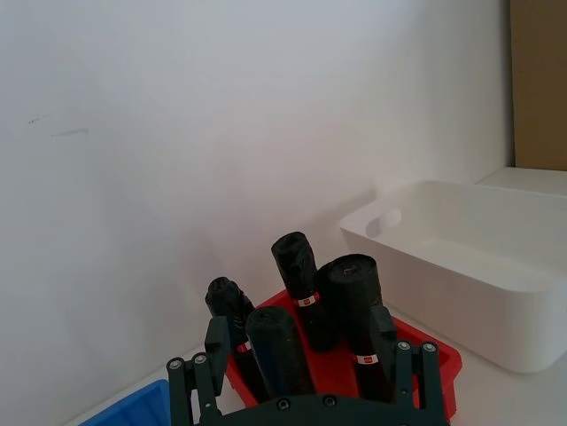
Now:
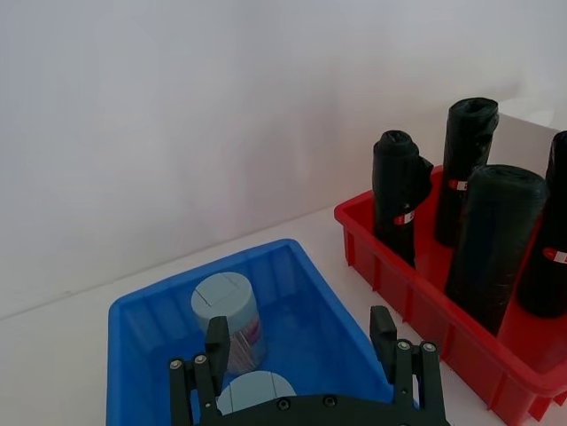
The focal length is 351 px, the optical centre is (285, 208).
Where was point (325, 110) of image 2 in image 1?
[201, 252]
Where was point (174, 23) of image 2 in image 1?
[50, 223]
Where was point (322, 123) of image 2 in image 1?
[201, 263]
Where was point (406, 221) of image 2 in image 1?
[248, 348]
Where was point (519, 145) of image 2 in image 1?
[360, 252]
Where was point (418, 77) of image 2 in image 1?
[279, 207]
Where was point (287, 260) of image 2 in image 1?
[163, 400]
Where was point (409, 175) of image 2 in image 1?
[234, 313]
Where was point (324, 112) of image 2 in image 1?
[200, 254]
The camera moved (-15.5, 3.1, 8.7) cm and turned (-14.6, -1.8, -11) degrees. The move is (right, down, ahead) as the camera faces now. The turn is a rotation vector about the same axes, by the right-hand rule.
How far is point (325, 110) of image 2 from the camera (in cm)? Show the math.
Match in image 1: (201, 252)
Lens distortion: small
With the camera's turn undone = (201, 252) rotated by (14.6, 1.8, 11) degrees = (214, 147)
Shift in x = 214 - 325 = -111 px
Pixels from centre = 214 - 285 = -71 px
Depth = (focal length × move right - pixels from centre × move ahead) / shift = (351 × (-15.5) - (-71) × 8.7) / (-111) = (-5440.5 - (-617.7)) / (-111) = -4822.8 / (-111) = 43.4 cm
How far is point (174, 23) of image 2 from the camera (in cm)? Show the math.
Match in image 1: (50, 223)
Lens distortion: small
With the camera's turn undone = (50, 223) rotated by (14.6, 1.8, 11) degrees = (67, 88)
Shift in x = 67 - 174 = -107 px
Pixels from centre = 67 - 285 = -218 px
Depth = (focal length × move right - pixels from centre × move ahead) / shift = (351 × (-15.5) - (-218) × 8.7) / (-107) = (-5440.5 - (-1896.6)) / (-107) = -3543.9 / (-107) = 33.1 cm
